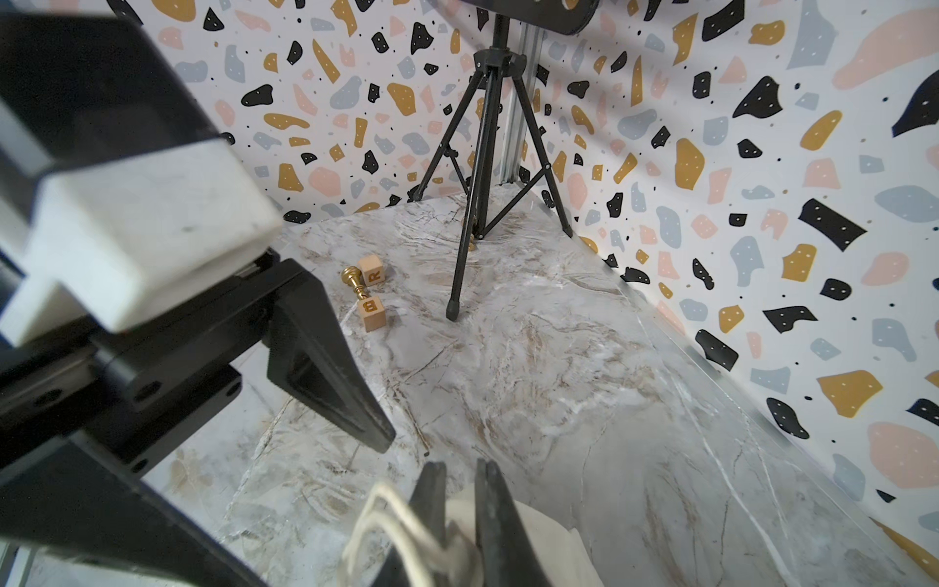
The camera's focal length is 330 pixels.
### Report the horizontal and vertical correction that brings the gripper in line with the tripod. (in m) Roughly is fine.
0.04 m to the right, then 0.14 m up.

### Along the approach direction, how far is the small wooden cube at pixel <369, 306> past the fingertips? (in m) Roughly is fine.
0.32 m.

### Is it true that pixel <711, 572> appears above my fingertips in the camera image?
Nope.

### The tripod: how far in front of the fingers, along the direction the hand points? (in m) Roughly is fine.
0.42 m.

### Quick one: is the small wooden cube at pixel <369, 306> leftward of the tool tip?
Yep.

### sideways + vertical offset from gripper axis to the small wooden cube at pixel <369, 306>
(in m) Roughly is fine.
0.13 m to the left, then 0.12 m down.

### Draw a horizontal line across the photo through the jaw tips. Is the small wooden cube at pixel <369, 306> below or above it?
Above.

